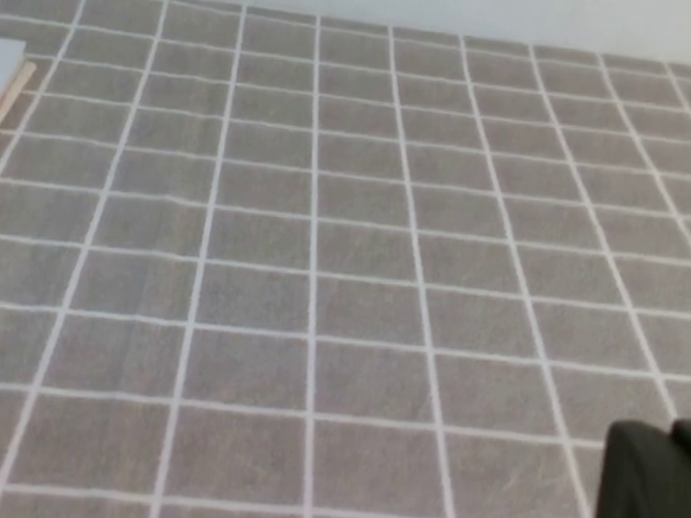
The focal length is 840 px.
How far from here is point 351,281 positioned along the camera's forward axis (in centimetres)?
35.7

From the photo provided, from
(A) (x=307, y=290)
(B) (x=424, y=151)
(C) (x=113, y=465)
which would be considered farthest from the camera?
(B) (x=424, y=151)

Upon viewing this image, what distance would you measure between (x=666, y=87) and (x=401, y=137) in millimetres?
209

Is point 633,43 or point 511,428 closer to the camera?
point 511,428

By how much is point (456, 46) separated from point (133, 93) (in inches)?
8.52

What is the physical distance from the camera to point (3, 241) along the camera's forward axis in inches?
13.35

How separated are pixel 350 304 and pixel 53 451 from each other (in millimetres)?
129

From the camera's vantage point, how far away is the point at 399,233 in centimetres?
38.8

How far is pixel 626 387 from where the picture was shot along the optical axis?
0.34m

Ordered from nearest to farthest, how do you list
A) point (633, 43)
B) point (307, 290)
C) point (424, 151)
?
point (307, 290), point (424, 151), point (633, 43)

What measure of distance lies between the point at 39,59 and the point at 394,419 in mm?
281

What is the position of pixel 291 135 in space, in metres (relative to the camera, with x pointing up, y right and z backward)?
(0.064, -0.028, -0.434)

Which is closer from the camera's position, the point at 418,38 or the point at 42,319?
the point at 42,319

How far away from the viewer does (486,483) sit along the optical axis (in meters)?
0.29

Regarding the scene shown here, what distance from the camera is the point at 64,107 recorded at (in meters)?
0.42

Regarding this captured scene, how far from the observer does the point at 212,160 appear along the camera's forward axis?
405 millimetres

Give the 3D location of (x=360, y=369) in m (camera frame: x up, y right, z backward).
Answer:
(-0.042, 0.006, -0.321)

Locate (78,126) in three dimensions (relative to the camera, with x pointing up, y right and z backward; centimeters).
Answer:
(6.4, -12.9, -40.8)

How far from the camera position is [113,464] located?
0.27 meters

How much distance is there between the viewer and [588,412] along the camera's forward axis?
326 mm

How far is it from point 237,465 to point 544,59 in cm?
37.6

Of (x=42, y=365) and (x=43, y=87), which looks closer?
(x=42, y=365)

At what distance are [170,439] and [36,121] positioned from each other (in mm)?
197
